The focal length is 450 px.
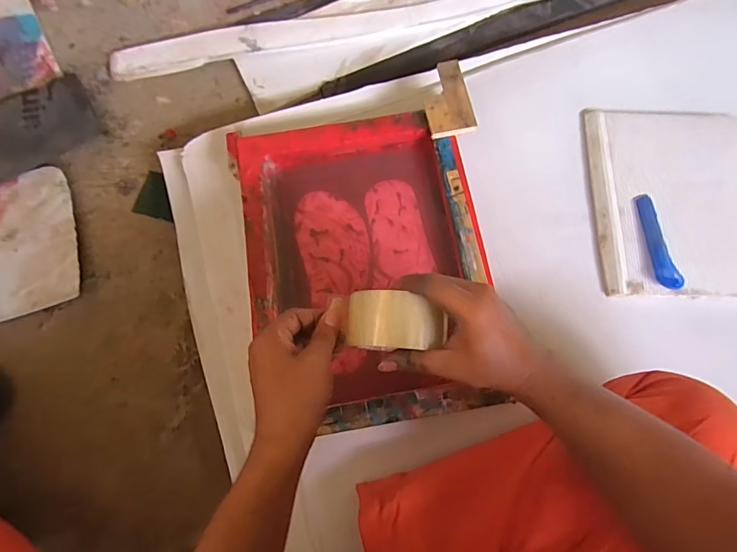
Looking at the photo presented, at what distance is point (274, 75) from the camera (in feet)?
2.486

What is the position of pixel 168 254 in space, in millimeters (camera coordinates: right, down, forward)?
(-308, -35, 705)

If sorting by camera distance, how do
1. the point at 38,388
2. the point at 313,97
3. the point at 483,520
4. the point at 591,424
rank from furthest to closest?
the point at 313,97 > the point at 38,388 > the point at 483,520 > the point at 591,424

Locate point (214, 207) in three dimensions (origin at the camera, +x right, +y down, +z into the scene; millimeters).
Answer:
(-224, -102, 657)

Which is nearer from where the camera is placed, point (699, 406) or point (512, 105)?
point (699, 406)

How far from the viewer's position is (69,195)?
717 mm

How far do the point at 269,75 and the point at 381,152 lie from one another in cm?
27.2

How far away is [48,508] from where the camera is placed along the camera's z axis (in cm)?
63.2

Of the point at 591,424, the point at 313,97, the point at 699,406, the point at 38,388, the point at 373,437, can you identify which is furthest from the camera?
the point at 313,97

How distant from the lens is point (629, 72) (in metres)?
0.692

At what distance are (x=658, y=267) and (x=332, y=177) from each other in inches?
18.12

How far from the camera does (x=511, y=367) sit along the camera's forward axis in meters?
0.379

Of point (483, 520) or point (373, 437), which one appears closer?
point (483, 520)

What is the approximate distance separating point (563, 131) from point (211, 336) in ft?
1.957

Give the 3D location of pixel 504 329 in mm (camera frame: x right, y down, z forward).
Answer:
(114, 44, 378)

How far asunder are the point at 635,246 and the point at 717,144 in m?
0.205

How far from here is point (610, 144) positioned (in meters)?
0.642

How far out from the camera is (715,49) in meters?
0.721

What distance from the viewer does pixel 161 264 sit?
0.700m

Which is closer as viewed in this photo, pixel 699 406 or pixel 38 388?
pixel 699 406

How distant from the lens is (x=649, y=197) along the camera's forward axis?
0.609 m

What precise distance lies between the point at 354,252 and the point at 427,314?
25.0 centimetres

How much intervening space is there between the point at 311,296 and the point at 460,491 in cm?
29.4
